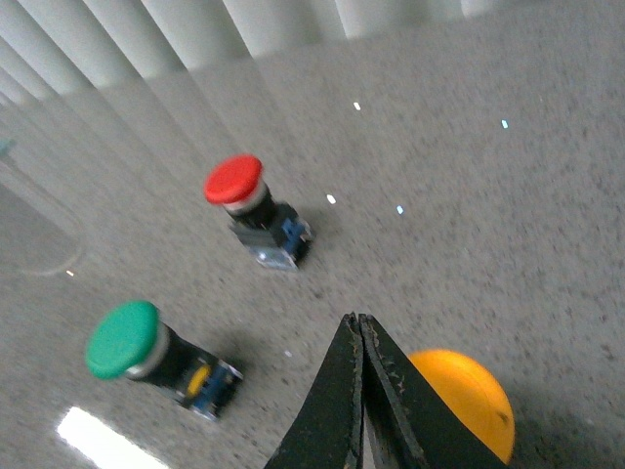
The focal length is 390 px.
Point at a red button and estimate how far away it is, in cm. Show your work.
Location: (232, 180)
Edge pixels: (210, 202), (256, 157)
Size in the image = √((256 - 210)² + (202 - 157)²) = 64 px
True size ≈ 3.7 cm
Distance from the camera = focal length · true size / size in the image = 390 · 3.7 / 64 = 22.5 cm
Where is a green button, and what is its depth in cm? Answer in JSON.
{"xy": [122, 341], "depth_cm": 17.2}
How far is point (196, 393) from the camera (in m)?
0.195
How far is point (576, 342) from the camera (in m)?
0.170
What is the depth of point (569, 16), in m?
0.316
